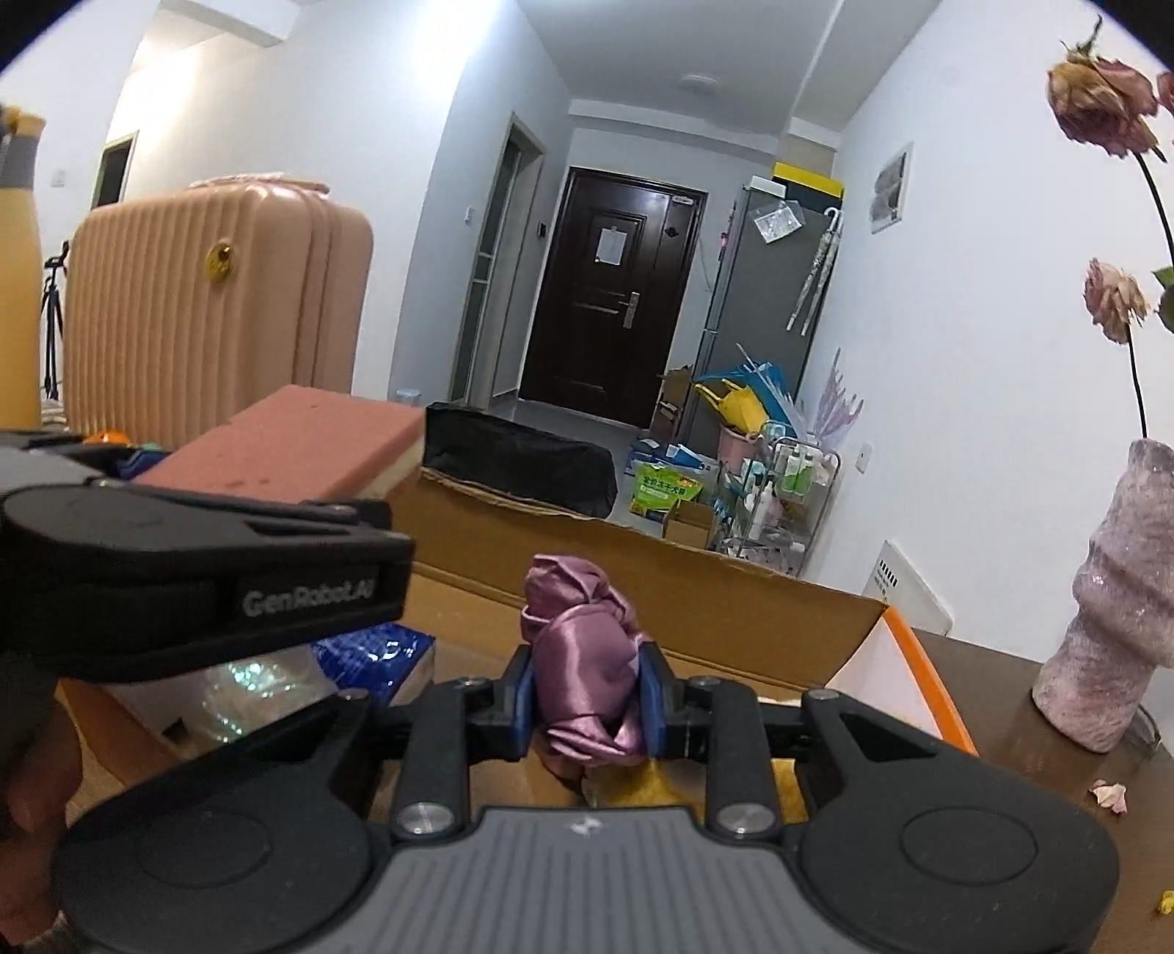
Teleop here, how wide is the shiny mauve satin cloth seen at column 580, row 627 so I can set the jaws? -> That'd be about 0.023 meters.
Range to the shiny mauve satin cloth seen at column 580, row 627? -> 0.122 meters, roughly.
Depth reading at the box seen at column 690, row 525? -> 2.037 meters, roughly.
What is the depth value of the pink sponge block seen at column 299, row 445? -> The camera is 0.159 meters from the pink sponge block seen at column 299, row 445.
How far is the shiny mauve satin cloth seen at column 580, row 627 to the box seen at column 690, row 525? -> About 1.953 meters apart.
